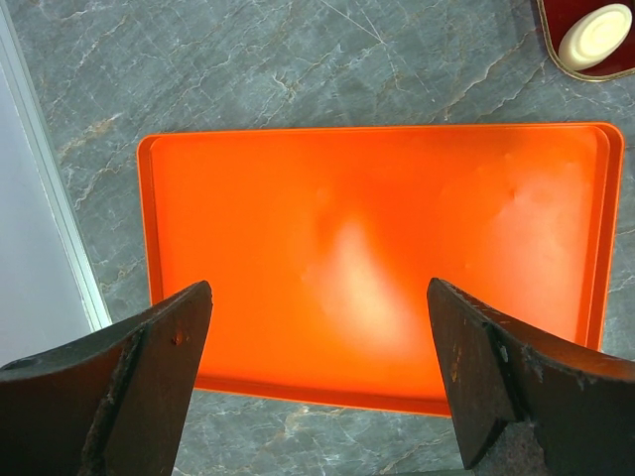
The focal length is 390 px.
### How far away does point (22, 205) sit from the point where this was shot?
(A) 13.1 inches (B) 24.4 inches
(A)

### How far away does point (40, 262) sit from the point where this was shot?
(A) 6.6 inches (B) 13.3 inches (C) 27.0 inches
(B)

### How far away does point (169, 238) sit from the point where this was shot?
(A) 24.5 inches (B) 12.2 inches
(B)

